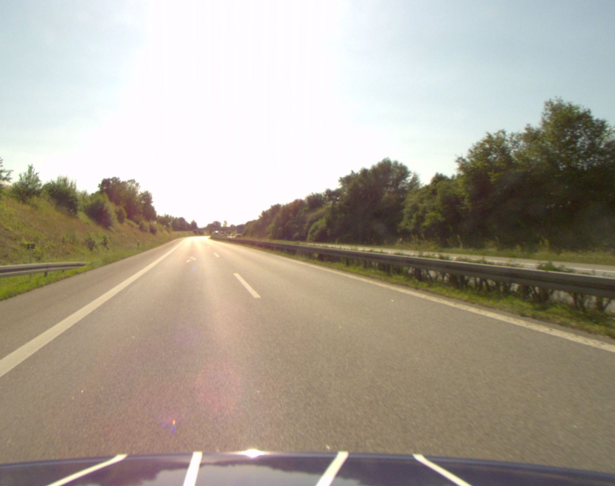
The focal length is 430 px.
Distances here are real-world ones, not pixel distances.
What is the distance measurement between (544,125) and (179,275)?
31990 millimetres

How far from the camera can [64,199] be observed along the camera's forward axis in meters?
40.3

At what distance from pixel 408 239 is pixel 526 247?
1686cm

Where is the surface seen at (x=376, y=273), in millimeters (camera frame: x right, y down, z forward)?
(2250, 1144, 17040)

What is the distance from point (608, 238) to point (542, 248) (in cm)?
354

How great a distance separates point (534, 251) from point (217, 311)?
96.9ft

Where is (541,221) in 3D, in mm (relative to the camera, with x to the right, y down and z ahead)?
(16318, -1626, 37332)

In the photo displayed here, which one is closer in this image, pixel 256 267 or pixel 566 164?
pixel 256 267

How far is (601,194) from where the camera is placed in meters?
33.5

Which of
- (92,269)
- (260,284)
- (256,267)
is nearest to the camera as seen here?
(260,284)

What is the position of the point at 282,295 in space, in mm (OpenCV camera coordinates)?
(-796, 1380, 11407)

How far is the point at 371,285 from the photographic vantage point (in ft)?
44.7

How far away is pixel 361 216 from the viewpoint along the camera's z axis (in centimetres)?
6418

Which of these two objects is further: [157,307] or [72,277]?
[72,277]

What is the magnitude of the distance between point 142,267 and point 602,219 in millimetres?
29642

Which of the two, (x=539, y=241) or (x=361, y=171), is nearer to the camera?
(x=539, y=241)

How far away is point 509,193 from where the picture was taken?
130 feet

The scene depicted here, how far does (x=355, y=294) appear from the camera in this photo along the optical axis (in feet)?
38.5

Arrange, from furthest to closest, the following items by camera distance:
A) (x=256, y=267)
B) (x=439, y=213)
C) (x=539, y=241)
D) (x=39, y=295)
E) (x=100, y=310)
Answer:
1. (x=439, y=213)
2. (x=539, y=241)
3. (x=256, y=267)
4. (x=39, y=295)
5. (x=100, y=310)

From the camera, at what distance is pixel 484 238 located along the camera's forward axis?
1604 inches

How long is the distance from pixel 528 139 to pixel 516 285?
103 feet

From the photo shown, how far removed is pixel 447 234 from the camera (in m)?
46.0

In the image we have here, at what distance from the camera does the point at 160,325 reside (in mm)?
7393
